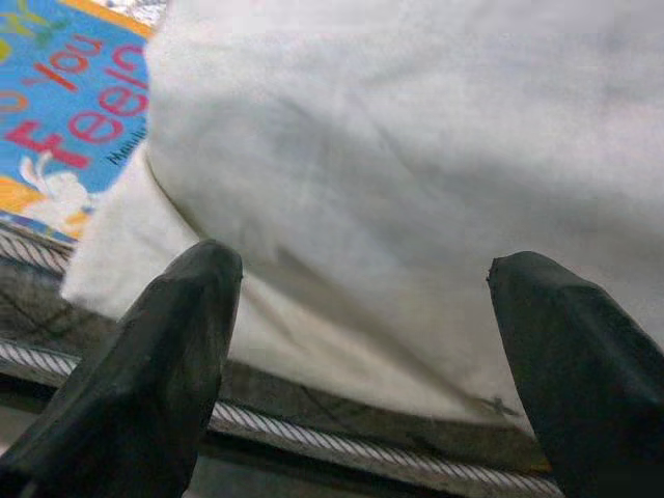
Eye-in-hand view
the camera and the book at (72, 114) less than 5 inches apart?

nope

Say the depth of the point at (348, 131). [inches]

about 5.1 inches

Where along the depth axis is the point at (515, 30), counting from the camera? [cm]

about 11.6 centimeters

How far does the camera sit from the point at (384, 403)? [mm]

about 188 millimeters

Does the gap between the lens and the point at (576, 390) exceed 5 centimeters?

yep

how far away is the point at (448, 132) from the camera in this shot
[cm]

about 11.9 centimeters

